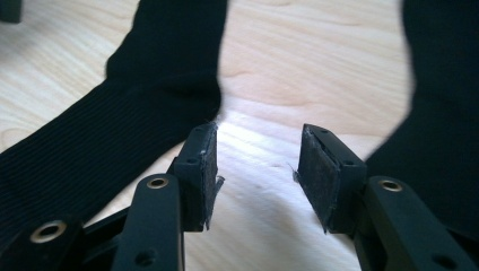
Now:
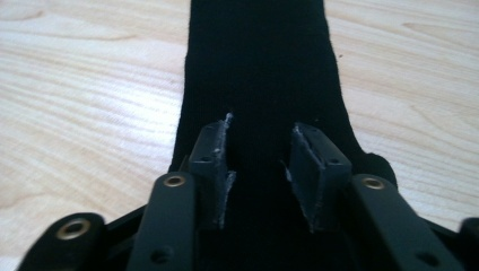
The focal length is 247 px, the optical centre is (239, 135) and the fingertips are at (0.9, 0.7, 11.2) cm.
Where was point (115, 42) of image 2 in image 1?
[346, 26]
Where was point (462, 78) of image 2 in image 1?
out of view
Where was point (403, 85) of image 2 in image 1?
out of view
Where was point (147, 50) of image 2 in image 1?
[370, 34]
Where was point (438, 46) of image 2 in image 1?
out of view
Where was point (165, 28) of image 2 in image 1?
[380, 23]
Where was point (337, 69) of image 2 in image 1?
out of view
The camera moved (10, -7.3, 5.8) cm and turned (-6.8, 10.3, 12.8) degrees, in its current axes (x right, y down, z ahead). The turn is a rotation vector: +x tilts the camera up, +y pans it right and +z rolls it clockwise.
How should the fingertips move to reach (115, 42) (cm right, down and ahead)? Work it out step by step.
In image 1: (346, 26)
Lens distortion: small
Corrected for the turn = (346, 26) rotated by (6.8, -10.3, -12.8) degrees = (272, -21)
Shift in x = 272 − 115 = 157 px
Pixels from centre = 272 − 239 = 33 px
Depth = (focal length × move right − pixels from centre × move ahead) ÷ shift = (247 × 10 − 33 × 5.8) ÷ 157 = (2470 − 191.4) ÷ 157 = 2278.6 ÷ 157 = 14.5 cm
Right of the camera = (x − centre x) × depth ÷ focal length = (115 − 239) × 14.5 ÷ 247 = -7.3 cm
Down from the camera = (y − centre y) × depth ÷ focal length = (42 − 135) × 14.5 ÷ 247 = -5.5 cm
Offset = (right, down, depth) − fingertips = (-7.3, -5.5, 14.5) − (0.9, 0.7, 11.2) = (-8.2, -6.2, 3.3) cm
Would closing now pinch that exact spot? no
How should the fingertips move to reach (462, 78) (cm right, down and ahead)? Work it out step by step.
In image 1: out of view, so can't triangulate
Depth by eye ≈ 13.5 cm
Right of the camera ≈ 12.4 cm
Down from the camera ≈ -3.1 cm
Offset = (right, down, depth) − fingertips = (12.4, -3.1, 13.5) − (0.9, 0.7, 11.2) = (11.5, -3.8, 2.3) cm
Would closing now pinch that exact spot? no
